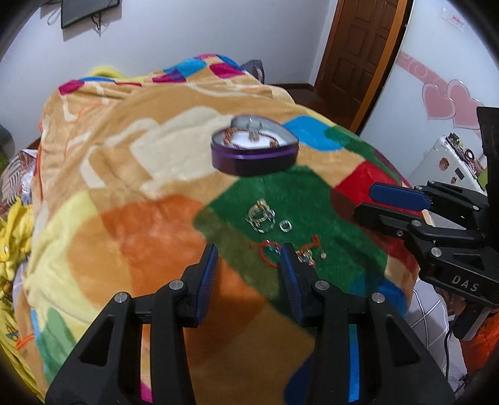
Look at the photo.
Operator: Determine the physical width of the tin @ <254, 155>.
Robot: Around 9.9 cm.
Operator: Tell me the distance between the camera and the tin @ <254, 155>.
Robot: Around 19.8 cm.
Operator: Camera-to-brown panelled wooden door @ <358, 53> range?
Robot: Around 117.9 cm.
